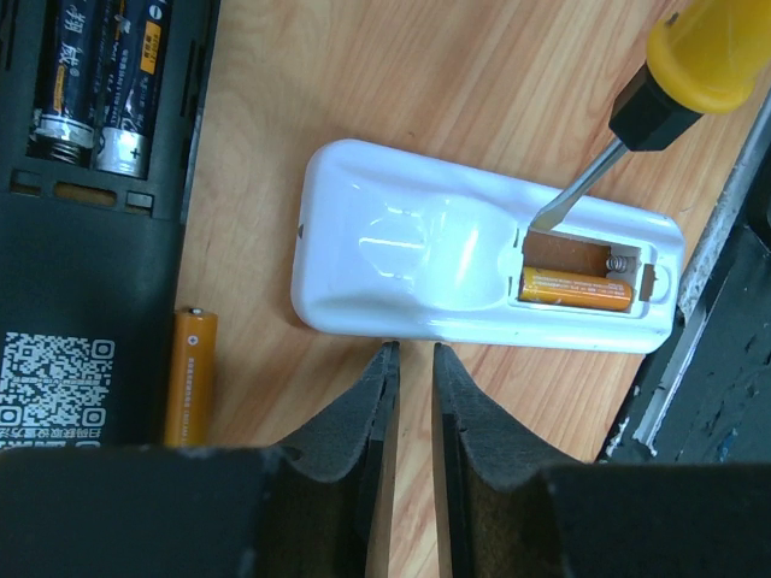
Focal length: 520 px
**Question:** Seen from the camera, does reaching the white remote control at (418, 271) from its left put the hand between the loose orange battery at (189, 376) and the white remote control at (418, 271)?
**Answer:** yes

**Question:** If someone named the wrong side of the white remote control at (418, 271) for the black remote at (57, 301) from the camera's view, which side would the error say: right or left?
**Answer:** right

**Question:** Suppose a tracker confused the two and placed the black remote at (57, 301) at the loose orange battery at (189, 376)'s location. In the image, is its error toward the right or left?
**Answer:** right

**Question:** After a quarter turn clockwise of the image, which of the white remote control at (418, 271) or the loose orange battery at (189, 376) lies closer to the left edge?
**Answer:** the loose orange battery

